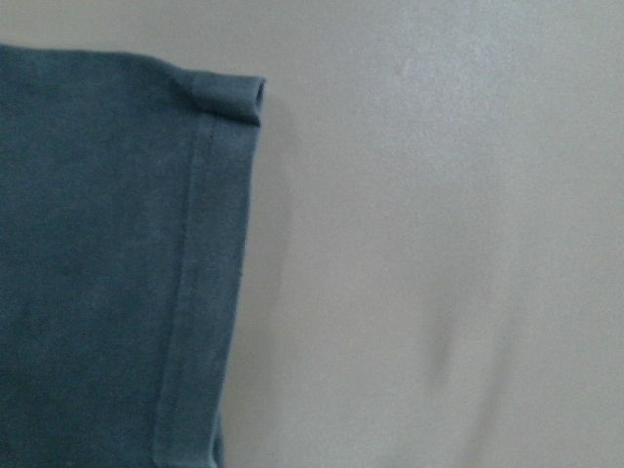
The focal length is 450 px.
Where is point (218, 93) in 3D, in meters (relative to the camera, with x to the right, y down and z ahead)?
(-0.034, -0.051, 0.165)

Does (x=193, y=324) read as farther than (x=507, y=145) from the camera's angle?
No

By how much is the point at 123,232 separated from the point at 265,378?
0.250 ft

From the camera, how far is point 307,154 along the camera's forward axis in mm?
176

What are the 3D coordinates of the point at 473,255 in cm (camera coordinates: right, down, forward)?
(6.5, 1.0, 18.4)

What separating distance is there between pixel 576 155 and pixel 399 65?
0.275 ft

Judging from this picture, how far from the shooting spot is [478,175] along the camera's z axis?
0.604ft

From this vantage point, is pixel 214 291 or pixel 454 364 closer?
pixel 214 291

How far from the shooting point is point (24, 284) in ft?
0.517

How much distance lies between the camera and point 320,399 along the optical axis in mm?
176

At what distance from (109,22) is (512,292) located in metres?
0.190

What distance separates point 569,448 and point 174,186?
0.192 m

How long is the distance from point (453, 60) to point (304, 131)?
6.8 cm

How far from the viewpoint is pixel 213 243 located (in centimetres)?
16.3

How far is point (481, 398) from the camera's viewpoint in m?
0.184

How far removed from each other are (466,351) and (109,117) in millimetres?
165

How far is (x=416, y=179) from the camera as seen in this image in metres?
0.181

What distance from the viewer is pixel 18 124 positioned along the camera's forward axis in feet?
0.527

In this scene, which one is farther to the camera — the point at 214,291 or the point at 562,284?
the point at 562,284

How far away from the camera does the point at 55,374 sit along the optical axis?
6.20 inches

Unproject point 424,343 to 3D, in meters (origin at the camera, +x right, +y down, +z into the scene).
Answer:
(0.045, 0.045, 0.181)
